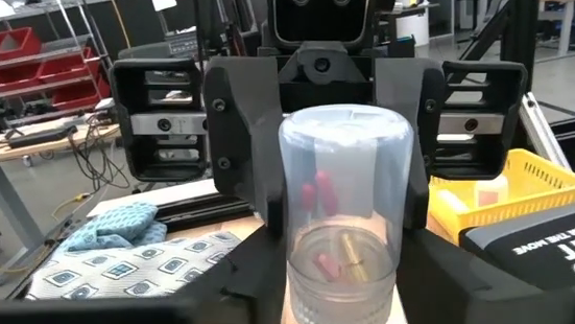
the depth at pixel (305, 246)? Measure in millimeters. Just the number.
89

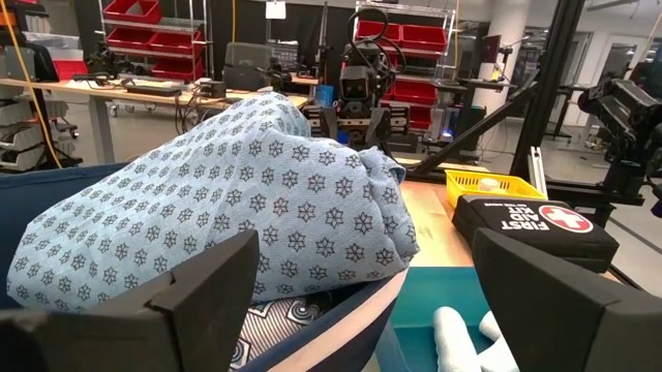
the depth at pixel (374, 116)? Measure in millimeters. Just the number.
549

